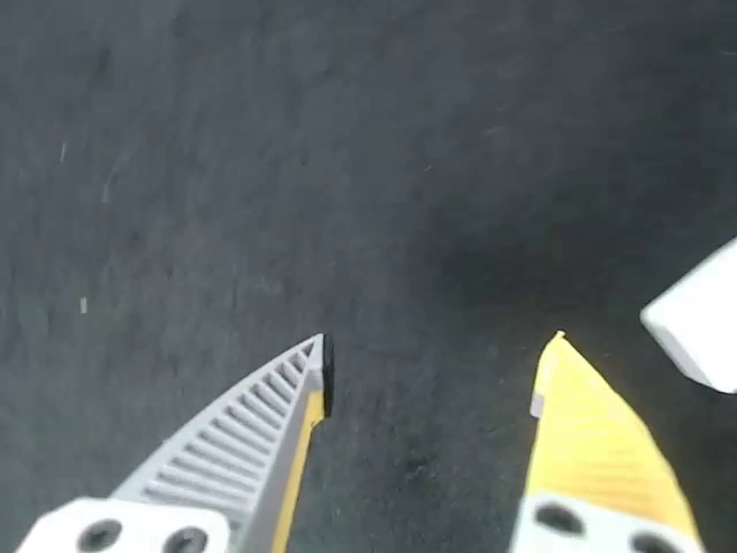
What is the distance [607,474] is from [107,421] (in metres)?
0.162

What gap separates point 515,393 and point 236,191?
11.5 centimetres

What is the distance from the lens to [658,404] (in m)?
0.177

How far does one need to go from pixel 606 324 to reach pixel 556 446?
0.331ft

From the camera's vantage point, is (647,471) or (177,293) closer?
(647,471)

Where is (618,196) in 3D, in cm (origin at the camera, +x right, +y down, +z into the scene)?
(8.5, -2.4, 17.1)

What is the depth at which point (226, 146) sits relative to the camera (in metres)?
0.172

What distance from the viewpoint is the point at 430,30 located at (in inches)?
6.58

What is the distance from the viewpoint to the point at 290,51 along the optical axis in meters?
0.169

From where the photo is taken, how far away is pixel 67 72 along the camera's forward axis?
6.75 inches

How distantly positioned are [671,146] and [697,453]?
10.3 cm

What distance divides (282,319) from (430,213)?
0.200 ft

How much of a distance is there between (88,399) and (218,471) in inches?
4.77

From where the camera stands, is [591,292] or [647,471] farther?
[591,292]

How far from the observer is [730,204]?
0.170 m

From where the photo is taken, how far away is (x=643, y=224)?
17.1cm

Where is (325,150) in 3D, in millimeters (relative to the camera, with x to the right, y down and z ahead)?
(-10, -39, 172)

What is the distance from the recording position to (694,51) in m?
0.166

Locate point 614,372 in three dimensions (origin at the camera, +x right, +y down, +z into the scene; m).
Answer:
(0.086, 0.034, 0.176)

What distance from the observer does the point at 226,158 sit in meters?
0.173

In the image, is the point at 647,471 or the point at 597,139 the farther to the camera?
the point at 597,139
